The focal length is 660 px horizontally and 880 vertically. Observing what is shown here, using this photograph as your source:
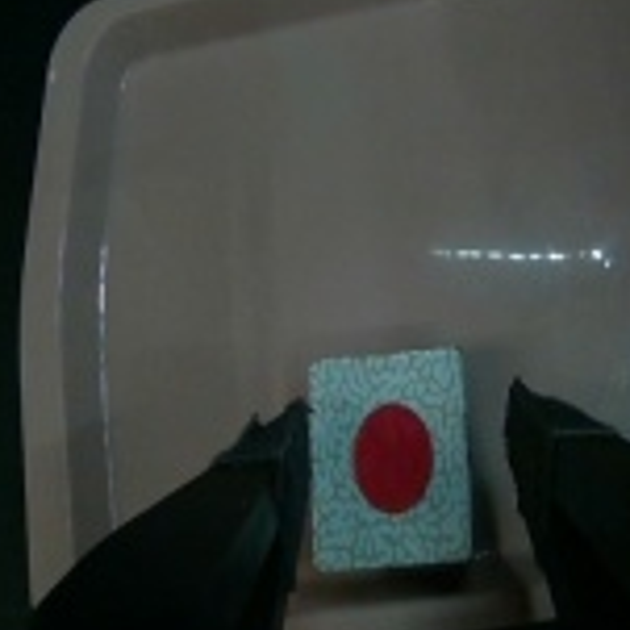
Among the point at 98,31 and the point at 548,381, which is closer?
the point at 548,381

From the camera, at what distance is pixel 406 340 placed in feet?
0.587

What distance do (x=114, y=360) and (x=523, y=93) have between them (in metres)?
0.133

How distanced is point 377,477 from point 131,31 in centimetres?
13.5

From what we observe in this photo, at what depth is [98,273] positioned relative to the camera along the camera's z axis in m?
0.198

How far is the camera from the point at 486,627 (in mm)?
151

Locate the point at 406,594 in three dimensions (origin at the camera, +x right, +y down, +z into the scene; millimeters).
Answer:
(23, 52, 159)

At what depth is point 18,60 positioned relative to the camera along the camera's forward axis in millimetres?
229

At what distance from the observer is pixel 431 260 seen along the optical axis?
0.184 meters

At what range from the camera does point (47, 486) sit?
17.1cm

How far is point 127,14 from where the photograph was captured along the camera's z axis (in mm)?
209

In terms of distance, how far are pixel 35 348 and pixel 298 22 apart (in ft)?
0.352

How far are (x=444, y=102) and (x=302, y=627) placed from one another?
12.0cm

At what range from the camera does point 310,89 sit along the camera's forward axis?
20.5 centimetres

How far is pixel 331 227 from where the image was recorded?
192mm

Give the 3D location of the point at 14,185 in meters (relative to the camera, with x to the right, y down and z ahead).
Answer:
(-0.094, -0.030, 0.216)

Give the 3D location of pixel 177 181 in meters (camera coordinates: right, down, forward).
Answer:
(-0.041, -0.030, 0.204)

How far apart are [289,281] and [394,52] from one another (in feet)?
0.212

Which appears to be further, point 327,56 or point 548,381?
point 327,56

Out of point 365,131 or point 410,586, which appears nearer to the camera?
point 410,586

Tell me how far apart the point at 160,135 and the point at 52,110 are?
31 millimetres
